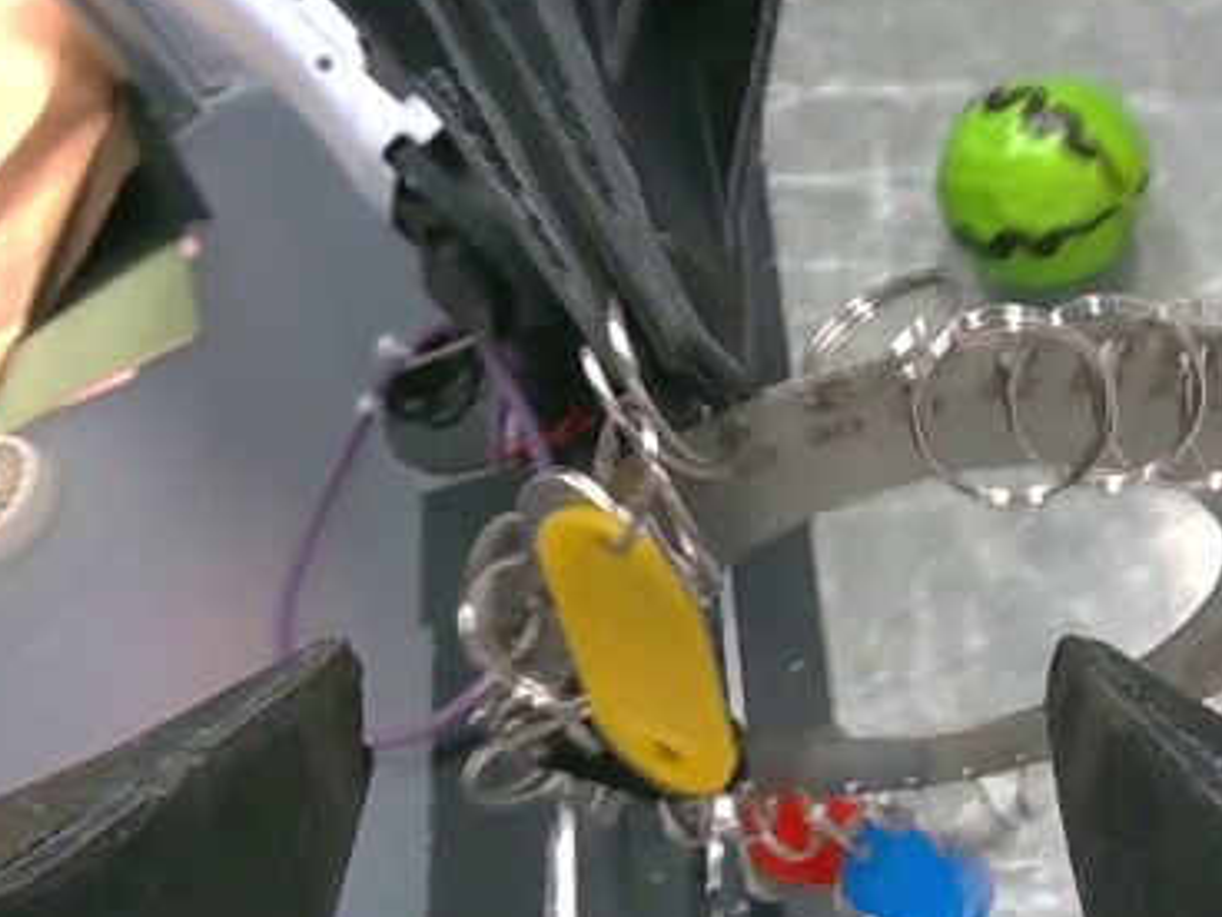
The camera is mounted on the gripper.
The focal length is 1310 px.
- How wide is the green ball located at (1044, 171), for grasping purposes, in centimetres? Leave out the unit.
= 7.8
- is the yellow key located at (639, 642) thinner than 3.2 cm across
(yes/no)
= Yes
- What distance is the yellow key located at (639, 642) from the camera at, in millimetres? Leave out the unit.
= 156
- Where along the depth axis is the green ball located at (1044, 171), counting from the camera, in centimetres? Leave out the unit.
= 47.9
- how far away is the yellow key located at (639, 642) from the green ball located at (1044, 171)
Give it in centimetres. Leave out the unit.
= 37.3
